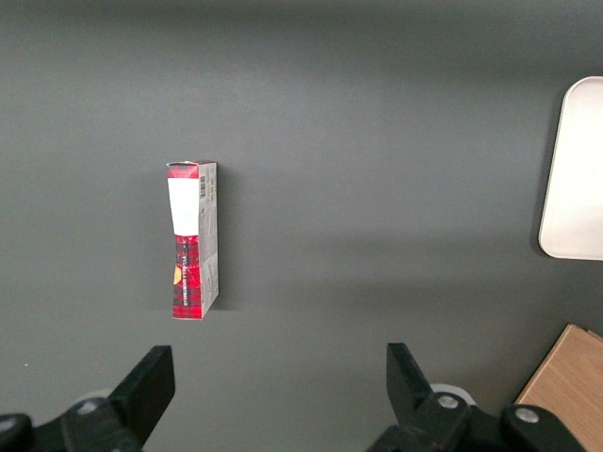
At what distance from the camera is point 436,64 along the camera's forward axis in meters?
0.492

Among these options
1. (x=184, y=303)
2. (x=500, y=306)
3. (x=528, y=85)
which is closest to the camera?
(x=184, y=303)

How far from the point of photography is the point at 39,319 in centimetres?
56.2

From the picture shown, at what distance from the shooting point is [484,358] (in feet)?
1.912

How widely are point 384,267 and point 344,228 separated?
3.43 inches

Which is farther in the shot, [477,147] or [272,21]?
[477,147]

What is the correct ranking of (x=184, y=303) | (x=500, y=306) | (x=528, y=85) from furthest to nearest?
(x=500, y=306) > (x=528, y=85) > (x=184, y=303)

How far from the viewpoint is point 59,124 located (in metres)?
0.504

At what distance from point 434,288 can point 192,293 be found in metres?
0.355

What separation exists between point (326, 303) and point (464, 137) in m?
0.314

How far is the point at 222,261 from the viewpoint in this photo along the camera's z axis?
54.8 cm

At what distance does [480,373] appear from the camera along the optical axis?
589mm

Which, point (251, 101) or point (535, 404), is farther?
point (535, 404)

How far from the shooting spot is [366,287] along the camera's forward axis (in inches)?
21.96

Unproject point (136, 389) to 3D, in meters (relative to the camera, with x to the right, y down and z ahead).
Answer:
(-0.051, 0.048, 0.110)

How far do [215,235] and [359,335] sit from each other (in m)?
0.271

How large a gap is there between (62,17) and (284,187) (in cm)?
36.3

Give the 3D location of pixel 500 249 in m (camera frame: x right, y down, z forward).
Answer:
(0.296, 0.027, 0.547)

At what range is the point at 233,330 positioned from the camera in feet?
1.867

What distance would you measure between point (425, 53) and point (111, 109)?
434mm

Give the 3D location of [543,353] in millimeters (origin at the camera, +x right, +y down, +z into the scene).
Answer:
(383, 197, 582)

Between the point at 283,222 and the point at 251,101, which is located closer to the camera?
the point at 251,101

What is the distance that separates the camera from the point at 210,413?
0.600 meters
